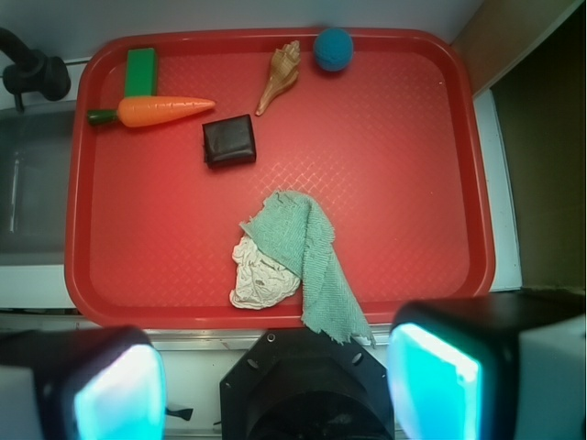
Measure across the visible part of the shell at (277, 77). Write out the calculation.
Actual size ~ 2.5 cm
Edge pixels: (269, 75), (293, 83)
Size in the image = sqrt((293 - 269)**2 + (83 - 75)**2) = 25 px
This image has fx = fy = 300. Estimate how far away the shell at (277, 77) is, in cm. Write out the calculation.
Depth = focal length * actual size / size in the image = 300 * 2.5 / 25 = 30.0 cm
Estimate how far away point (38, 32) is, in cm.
27.3
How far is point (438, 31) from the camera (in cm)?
30.6
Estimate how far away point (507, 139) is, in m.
0.304
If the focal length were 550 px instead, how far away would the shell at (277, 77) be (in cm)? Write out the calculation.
Depth = focal length * actual size / size in the image = 550 * 2.5 / 25 = 55.0 cm
